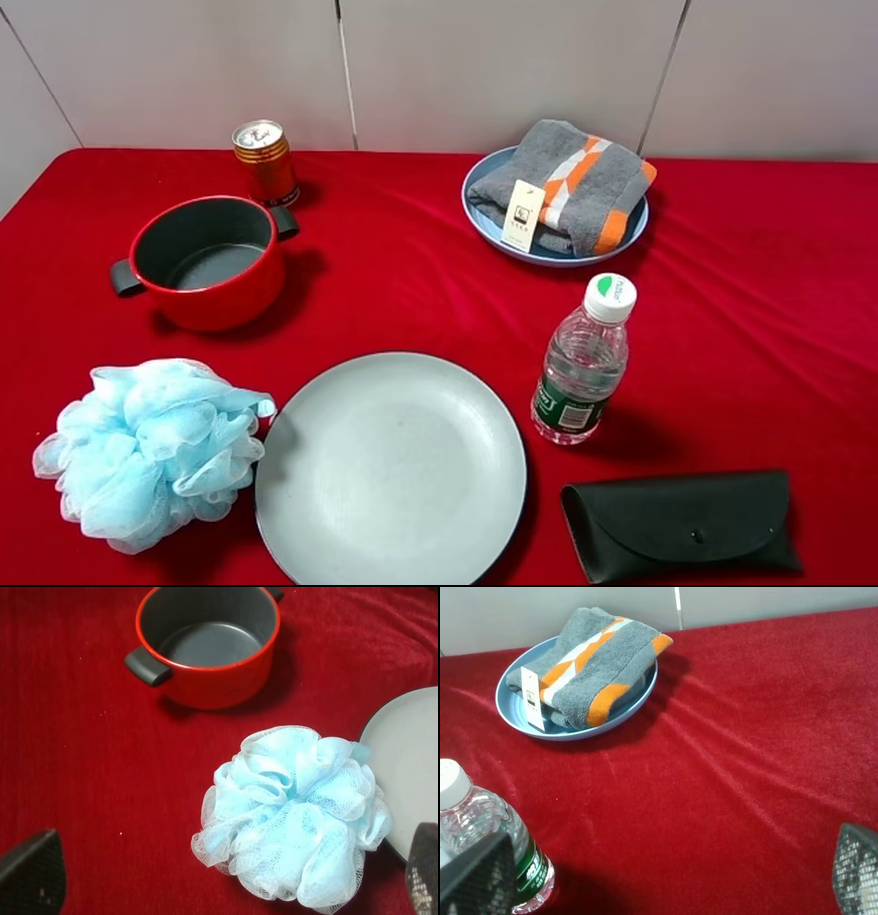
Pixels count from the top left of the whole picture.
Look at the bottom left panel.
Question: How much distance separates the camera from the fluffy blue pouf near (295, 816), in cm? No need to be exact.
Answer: About 29 centimetres.

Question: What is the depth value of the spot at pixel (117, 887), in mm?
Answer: Looks like 355 millimetres.

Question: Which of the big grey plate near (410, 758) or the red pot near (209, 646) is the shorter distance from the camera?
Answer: The nearer one is the big grey plate.

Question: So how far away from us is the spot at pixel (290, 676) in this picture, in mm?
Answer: Its depth is about 476 millimetres.

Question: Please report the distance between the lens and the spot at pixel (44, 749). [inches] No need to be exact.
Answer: Close to 17 inches.

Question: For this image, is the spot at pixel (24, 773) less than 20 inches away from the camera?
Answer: yes

